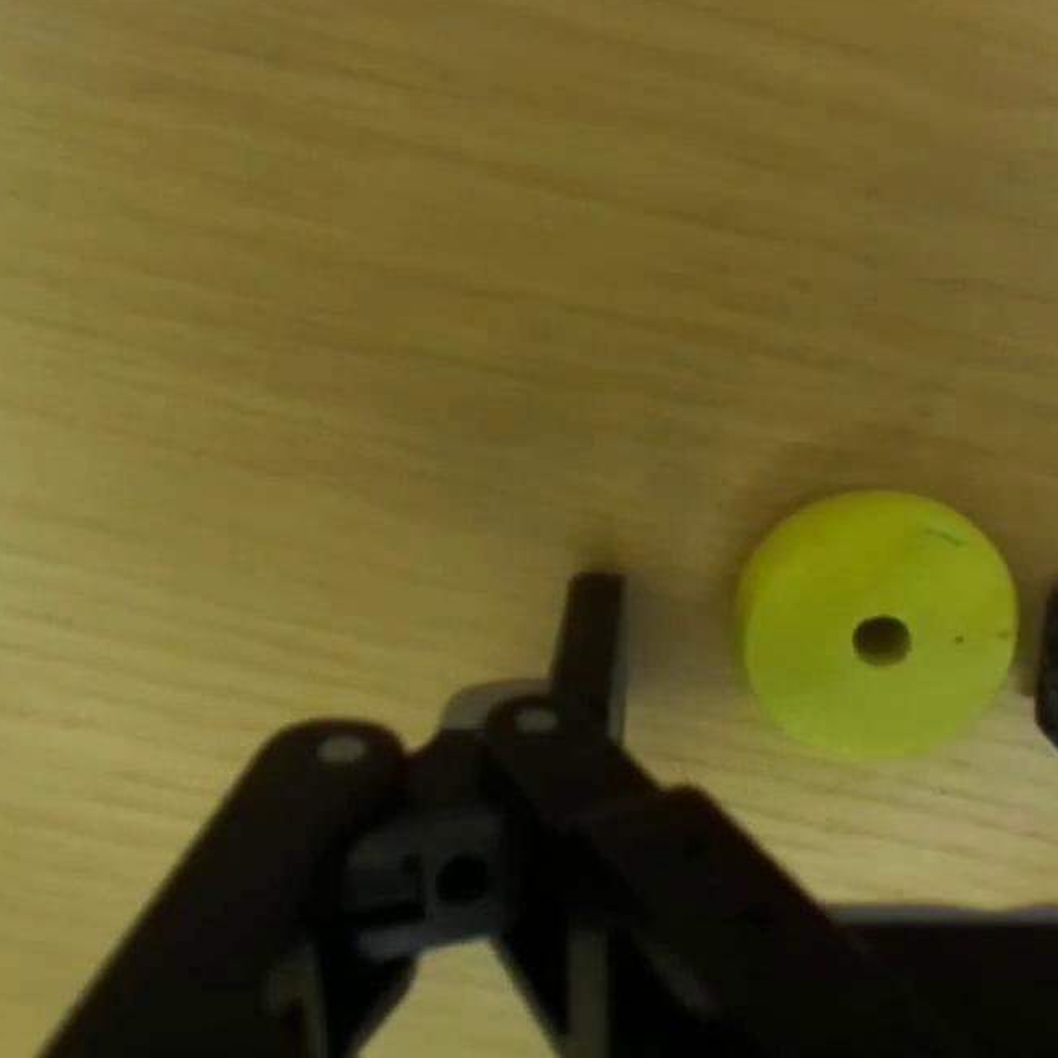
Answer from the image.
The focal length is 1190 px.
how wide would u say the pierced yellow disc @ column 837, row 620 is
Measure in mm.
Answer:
about 36 mm
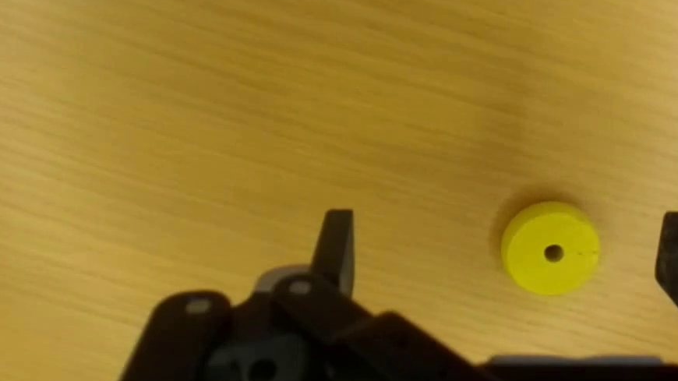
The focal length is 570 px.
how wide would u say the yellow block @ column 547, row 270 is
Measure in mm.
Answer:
about 38 mm
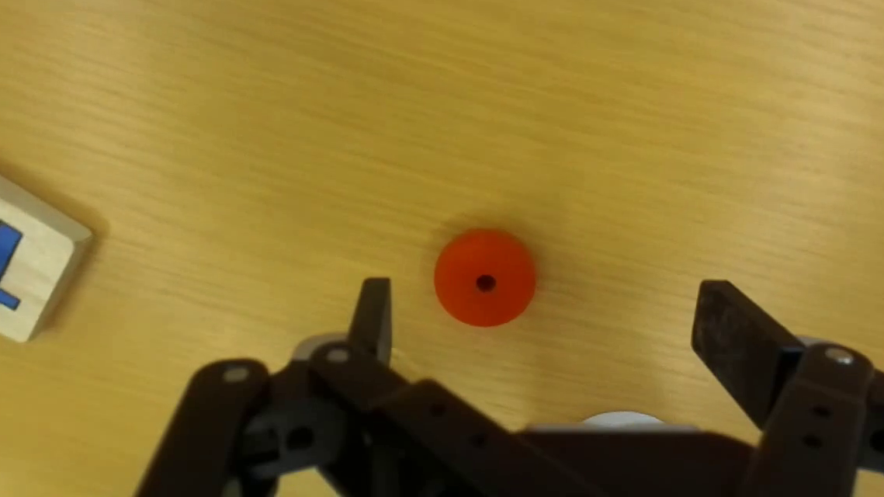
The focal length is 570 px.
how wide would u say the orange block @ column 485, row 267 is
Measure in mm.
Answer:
about 38 mm
